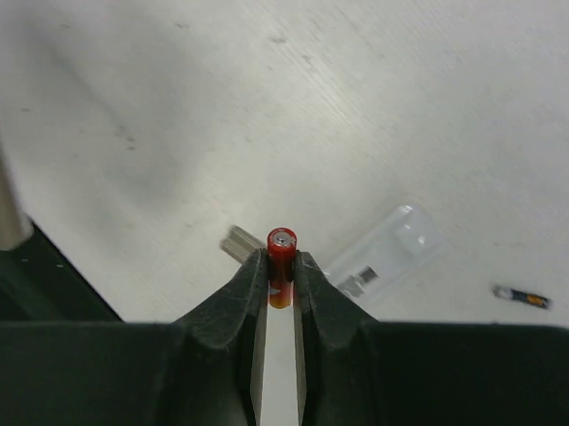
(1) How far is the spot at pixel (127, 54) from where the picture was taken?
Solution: Approx. 31 cm.
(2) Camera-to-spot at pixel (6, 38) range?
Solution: Approx. 32 cm.
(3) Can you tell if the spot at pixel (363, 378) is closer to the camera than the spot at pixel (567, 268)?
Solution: Yep.
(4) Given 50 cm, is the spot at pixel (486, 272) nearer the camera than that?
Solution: Yep.
